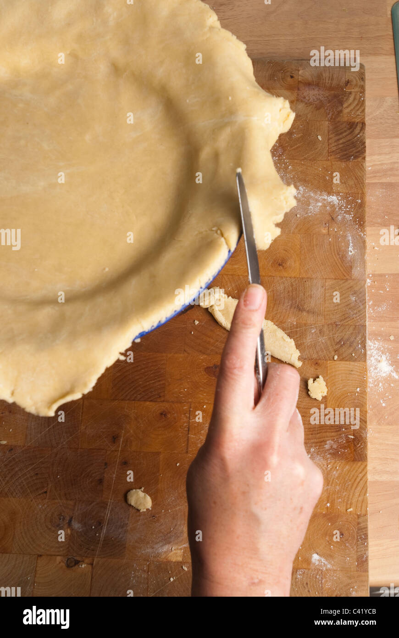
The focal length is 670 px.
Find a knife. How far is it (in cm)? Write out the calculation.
Location: (251, 274)
Opposite edges: (240, 168), (261, 394)
Size in the image = √((261 - 240)² + (394 - 168)²) = 227 px
Actual size ≈ 12.1 cm
Depth = focal length · actual size / size in the image = 670 · 12.1 / 227 = 35.7 cm
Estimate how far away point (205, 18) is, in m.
0.391
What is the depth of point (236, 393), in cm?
36.2
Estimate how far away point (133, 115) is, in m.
0.391
